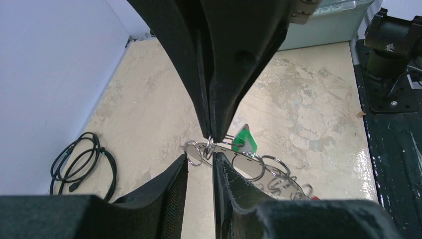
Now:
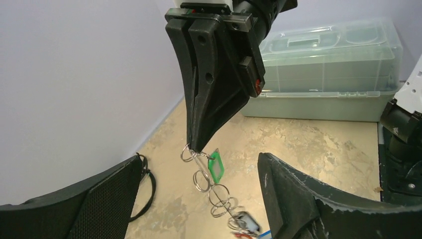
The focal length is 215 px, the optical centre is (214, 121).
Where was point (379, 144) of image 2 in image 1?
[355, 65]
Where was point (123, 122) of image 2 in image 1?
[52, 97]
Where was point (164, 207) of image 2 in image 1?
[132, 187]
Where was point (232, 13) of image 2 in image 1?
out of view
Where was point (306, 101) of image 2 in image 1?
hidden
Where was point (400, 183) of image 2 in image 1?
[382, 103]
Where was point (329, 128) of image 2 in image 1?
[300, 57]
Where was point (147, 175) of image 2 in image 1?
[102, 154]
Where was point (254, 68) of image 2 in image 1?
moved
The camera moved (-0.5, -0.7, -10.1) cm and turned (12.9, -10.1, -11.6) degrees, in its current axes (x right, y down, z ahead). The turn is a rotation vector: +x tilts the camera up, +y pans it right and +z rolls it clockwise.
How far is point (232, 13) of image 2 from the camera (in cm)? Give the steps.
In image 1: out of view, so can't triangulate
Estimated depth: about 16.3 cm
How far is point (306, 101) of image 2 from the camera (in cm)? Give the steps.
In image 1: hidden, so can't triangulate
Estimated depth: about 59.0 cm
